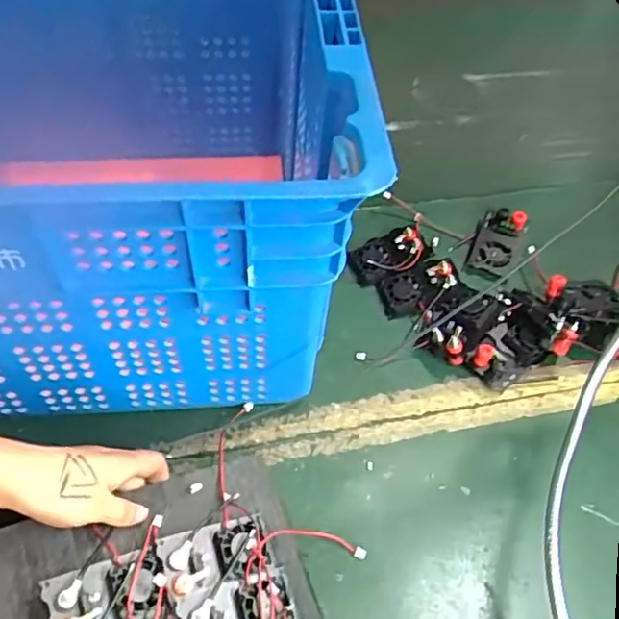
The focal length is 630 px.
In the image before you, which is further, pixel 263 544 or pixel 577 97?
pixel 577 97

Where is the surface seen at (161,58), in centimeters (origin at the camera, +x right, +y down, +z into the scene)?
(-16.5, -28.2, 71.0)

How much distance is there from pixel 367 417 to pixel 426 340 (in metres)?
0.106

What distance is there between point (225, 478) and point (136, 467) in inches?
3.15

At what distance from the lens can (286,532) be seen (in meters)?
0.540

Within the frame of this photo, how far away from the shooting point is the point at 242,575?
51.6 cm

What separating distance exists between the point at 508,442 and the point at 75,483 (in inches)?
15.47

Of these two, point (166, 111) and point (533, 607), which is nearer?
point (533, 607)

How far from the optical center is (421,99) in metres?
0.996

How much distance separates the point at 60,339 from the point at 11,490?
118 mm

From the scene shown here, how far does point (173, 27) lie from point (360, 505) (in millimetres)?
531

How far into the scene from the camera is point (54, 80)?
73.5cm

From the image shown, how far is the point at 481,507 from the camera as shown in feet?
1.903

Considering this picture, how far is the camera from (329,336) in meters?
0.683

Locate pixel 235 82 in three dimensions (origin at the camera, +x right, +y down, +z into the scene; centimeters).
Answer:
(-8.8, -26.9, 74.9)

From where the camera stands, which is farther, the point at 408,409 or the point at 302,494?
the point at 408,409

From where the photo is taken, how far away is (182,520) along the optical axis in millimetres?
536

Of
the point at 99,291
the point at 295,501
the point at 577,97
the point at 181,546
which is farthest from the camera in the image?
the point at 577,97

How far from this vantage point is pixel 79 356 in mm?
522

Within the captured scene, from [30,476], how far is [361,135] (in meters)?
0.333

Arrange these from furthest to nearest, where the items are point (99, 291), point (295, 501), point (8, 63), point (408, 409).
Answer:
point (8, 63)
point (408, 409)
point (295, 501)
point (99, 291)

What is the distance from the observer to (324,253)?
0.435m

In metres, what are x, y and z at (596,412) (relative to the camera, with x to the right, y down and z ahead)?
(0.292, 0.105, 0.644)
